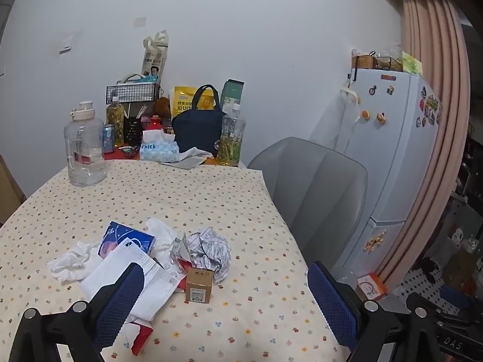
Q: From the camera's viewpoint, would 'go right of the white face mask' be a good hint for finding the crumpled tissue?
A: no
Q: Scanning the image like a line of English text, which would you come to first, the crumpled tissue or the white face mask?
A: the crumpled tissue
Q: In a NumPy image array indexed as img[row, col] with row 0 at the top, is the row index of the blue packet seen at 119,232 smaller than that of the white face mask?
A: yes
